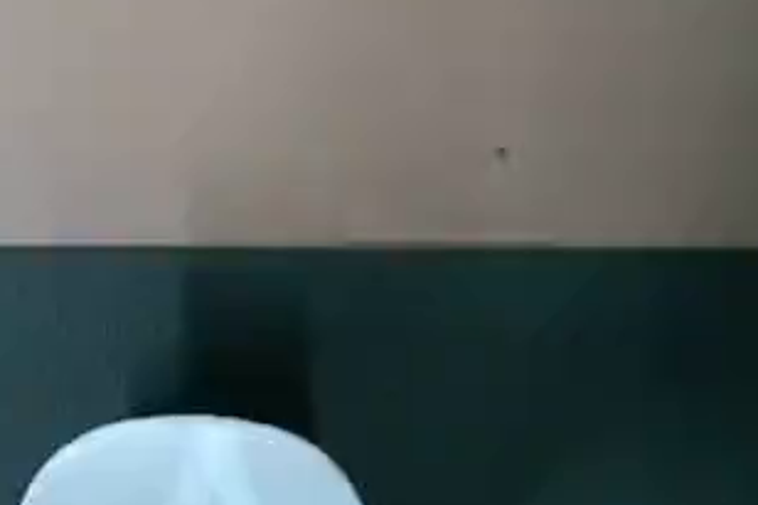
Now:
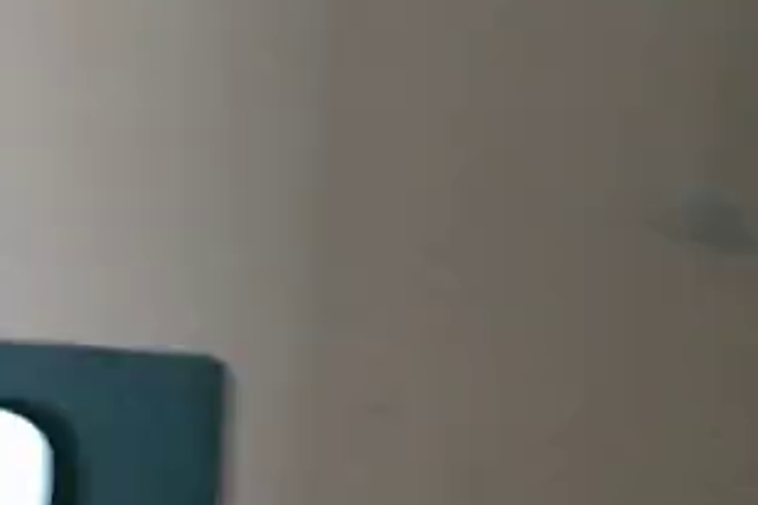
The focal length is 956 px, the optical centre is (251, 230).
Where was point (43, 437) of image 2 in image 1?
[350, 485]
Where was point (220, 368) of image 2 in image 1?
out of view
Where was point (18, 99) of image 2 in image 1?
out of view
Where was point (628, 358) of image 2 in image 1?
out of view
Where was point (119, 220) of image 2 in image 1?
out of view
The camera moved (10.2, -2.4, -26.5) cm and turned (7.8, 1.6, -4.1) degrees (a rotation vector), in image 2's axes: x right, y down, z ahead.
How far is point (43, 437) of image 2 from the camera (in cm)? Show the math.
Match in image 1: (350, 485)
Lens distortion: small
Without the rotation = (350, 485) rotated by (-7.8, -1.6, 4.1) degrees = (303, 636)
Parallax in x = 303 - 43 = 260 px
Pixels from centre = 303 - 251 = 52 px
Depth = (focal length * move right - pixels from centre * move ahead) / parallax = (956 * 10.2 - 52 * (-26.5)) / 260 = (9751.2 - (-1378)) / 260 = 11129.2 / 260 = 42.8 cm
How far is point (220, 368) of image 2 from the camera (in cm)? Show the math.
Match in image 1: out of view, so can't triangulate
Estimated depth ~ 42.7 cm
